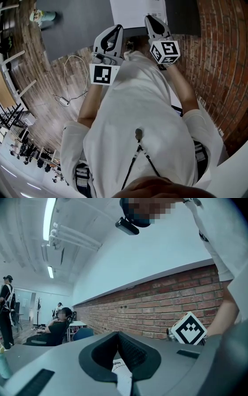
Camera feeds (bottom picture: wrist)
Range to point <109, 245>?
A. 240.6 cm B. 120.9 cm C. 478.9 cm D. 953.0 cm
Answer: B
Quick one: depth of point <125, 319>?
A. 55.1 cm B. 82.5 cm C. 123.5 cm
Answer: B
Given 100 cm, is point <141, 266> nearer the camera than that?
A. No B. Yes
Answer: B
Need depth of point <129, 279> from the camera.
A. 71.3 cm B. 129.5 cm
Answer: A
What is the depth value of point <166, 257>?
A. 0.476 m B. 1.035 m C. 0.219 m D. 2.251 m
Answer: A
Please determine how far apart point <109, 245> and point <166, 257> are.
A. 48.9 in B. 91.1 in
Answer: A
